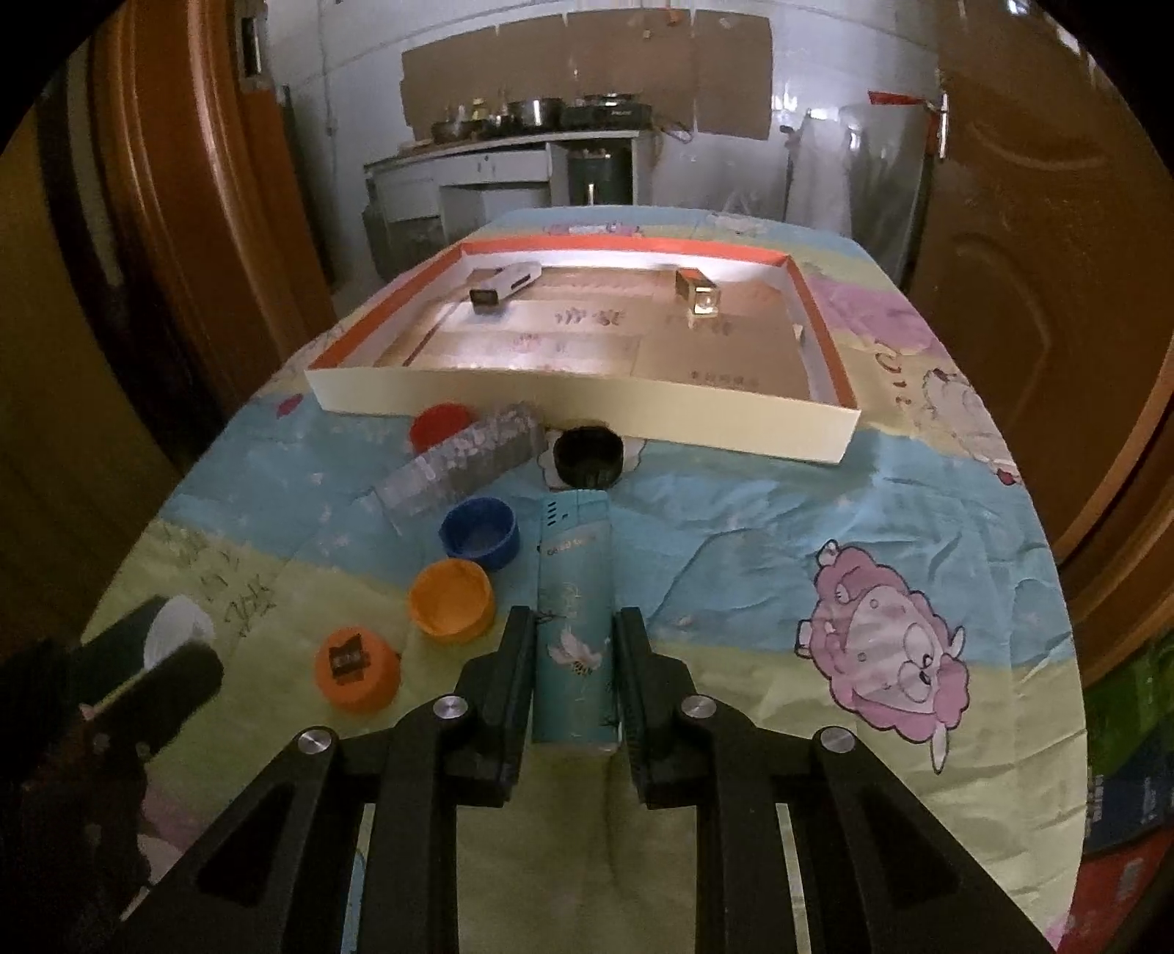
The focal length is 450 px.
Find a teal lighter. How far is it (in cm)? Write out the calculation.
Location: (574, 610)
Edge pixels: (538, 616), (612, 618)
Span in pixels = sqrt((612 - 538)^2 + (618 - 616)^2) = 74 px
Actual span: about 2.0 cm
Depth = focal length * actual span / span in pixels = 450 * 2.0 / 74 = 12.2 cm
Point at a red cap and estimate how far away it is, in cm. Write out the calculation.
Location: (439, 426)
Edge pixels: (409, 439), (467, 407)
Span in pixels = sqrt((467 - 409)^2 + (439 - 407)^2) = 66 px
Actual span: about 3.4 cm
Depth = focal length * actual span / span in pixels = 450 * 3.4 / 66 = 23.2 cm
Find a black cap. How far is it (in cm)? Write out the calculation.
Location: (588, 456)
Edge pixels: (553, 460), (624, 454)
Span in pixels = sqrt((624 - 553)^2 + (460 - 454)^2) = 71 px
Actual span: about 3.1 cm
Depth = focal length * actual span / span in pixels = 450 * 3.1 / 71 = 19.6 cm
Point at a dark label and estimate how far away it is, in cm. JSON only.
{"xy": [356, 668], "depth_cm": 13.2}
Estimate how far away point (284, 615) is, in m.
0.159
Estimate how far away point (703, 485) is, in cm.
18.9
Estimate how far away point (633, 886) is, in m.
0.093
